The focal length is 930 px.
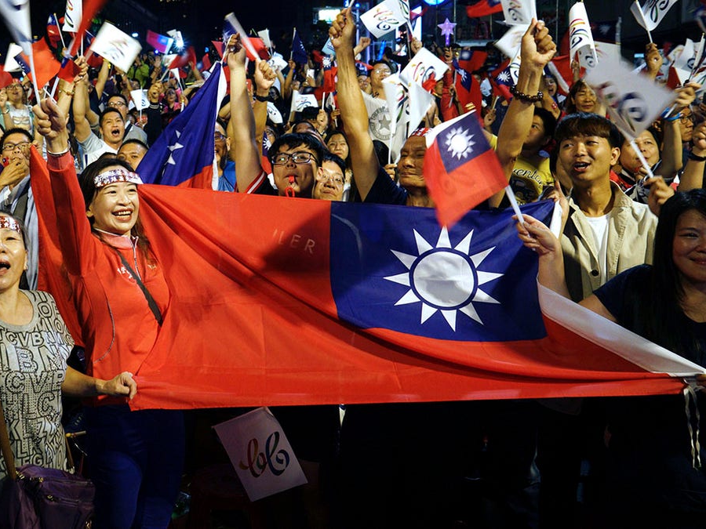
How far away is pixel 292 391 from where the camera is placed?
13.1 feet

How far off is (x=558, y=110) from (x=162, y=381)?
613 cm

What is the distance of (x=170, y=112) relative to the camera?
1388cm

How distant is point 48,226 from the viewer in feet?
12.9

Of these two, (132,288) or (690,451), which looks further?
(132,288)

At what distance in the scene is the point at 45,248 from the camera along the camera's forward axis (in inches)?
158

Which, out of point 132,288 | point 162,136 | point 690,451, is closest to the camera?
point 690,451

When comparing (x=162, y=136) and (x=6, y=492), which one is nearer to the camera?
(x=6, y=492)

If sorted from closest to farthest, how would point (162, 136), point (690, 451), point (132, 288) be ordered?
point (690, 451)
point (132, 288)
point (162, 136)

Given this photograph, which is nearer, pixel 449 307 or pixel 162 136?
pixel 449 307

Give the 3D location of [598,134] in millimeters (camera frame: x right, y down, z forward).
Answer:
(1173, -622, 4489)

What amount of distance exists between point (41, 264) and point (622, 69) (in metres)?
2.66

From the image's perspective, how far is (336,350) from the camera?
4.14 m

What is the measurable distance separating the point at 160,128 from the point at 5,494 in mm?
8457

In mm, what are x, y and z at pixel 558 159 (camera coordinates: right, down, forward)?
(1014, -518, 4625)

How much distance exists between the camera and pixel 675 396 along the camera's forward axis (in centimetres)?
344

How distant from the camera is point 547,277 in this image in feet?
12.9

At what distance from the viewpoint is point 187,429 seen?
521 cm

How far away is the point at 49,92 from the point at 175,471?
7351 millimetres

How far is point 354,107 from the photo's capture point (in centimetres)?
469

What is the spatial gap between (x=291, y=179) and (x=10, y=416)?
2.20 metres

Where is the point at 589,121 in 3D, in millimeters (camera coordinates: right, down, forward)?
(1138, -688, 4527)

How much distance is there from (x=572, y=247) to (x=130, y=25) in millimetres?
36686
